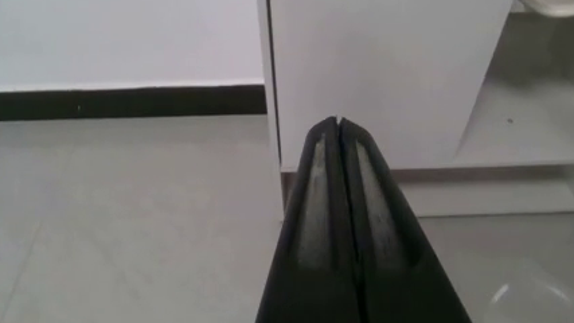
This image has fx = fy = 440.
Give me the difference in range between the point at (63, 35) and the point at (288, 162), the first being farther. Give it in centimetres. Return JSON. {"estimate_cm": 13.6}
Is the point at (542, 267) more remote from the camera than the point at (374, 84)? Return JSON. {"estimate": true}
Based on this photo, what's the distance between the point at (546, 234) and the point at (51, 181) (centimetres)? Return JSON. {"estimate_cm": 73.1}
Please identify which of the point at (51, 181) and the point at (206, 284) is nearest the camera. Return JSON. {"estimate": "point at (206, 284)"}
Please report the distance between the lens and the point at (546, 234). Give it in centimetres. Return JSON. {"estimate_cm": 60.3}
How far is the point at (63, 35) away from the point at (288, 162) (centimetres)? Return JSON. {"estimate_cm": 40.1}
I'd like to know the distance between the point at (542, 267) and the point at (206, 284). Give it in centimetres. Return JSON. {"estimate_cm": 44.6}
